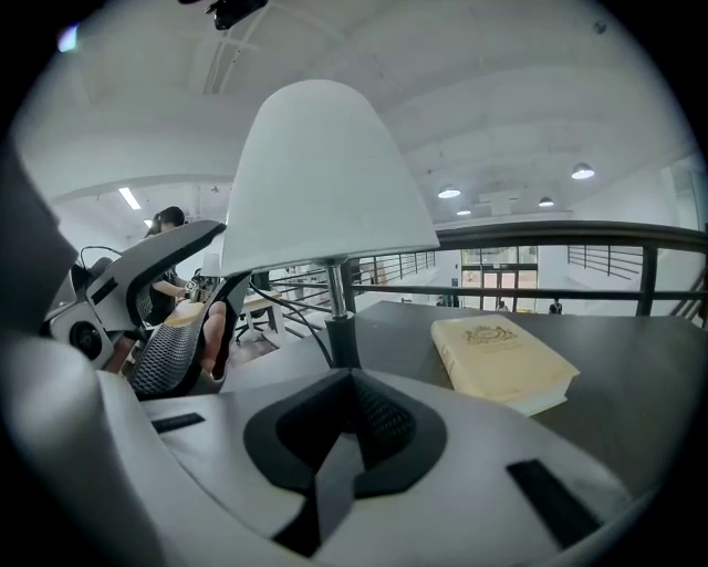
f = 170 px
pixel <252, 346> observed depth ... 202 centimeters.
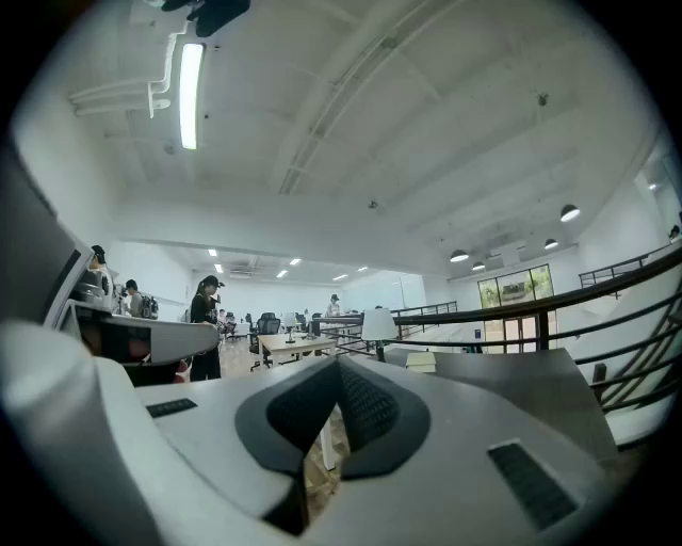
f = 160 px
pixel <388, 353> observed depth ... 111 centimeters.
